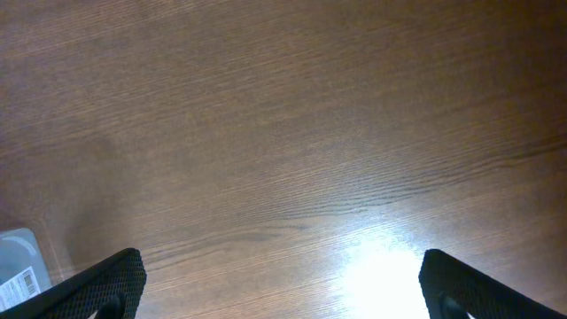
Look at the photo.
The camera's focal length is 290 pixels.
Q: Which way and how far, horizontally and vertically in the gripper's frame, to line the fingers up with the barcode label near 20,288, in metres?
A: left: 0.272 metres and down: 0.176 metres
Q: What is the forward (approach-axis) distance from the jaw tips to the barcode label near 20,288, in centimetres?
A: approx. 14.1 centimetres
